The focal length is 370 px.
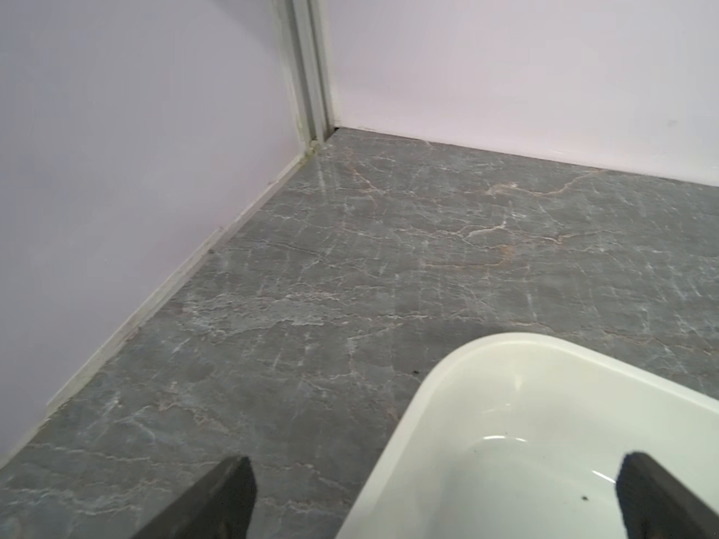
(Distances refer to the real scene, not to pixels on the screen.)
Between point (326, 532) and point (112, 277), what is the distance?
232 millimetres

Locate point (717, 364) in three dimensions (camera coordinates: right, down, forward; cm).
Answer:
(22.1, 5.5, 19.3)

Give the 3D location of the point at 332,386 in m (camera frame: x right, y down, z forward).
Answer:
(-0.013, 0.064, 0.223)

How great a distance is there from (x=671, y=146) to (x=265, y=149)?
0.425 meters

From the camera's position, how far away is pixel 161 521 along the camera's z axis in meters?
0.082

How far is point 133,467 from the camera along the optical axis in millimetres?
209

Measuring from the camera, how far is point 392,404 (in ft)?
0.686

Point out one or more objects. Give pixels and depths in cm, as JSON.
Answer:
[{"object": "tabletop", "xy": [465, 262], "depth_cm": 27.9}]

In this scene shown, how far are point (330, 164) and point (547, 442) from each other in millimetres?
319

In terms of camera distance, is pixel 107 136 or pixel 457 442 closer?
pixel 457 442

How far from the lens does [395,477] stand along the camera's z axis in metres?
0.127

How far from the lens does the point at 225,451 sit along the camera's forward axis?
206 millimetres

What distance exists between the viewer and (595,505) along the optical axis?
0.515ft

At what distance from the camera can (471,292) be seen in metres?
0.258

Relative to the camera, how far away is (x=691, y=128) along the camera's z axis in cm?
31.8

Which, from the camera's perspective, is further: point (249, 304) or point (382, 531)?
point (249, 304)

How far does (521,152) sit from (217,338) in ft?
1.137

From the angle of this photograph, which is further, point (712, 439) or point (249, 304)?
point (249, 304)
